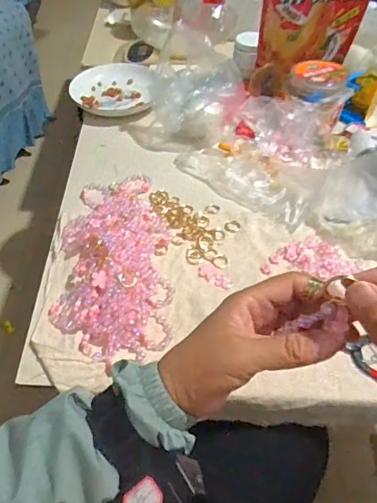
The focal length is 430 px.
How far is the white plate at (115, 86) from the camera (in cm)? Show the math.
Edge pixels: (68, 89), (151, 89)
Physical size ≈ 17.9 cm
Apparent size = 151 − 68 = 83 px
Distance = focal length × physical size / apparent size = 430 × 17.9 / 83 = 92.7 cm
